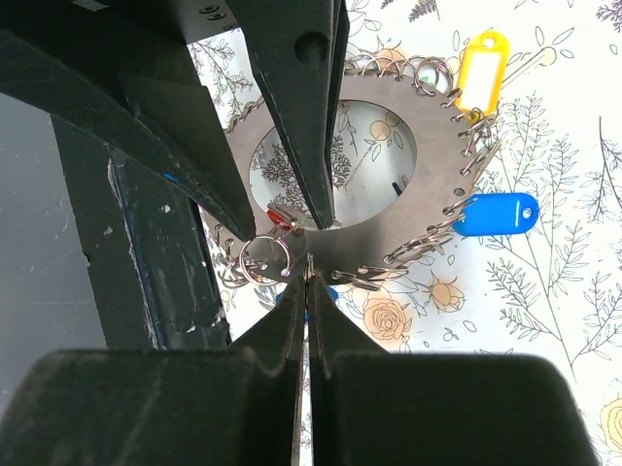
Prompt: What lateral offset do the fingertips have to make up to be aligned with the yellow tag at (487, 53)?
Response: Right by 0.096 m.

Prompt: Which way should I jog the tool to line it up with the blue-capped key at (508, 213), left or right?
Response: Right.

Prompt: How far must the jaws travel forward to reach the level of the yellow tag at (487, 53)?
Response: 0.126 m.

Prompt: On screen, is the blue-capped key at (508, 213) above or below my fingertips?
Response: Above.

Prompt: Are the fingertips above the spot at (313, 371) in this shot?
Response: Yes.

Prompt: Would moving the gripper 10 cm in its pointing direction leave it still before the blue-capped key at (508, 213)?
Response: No.

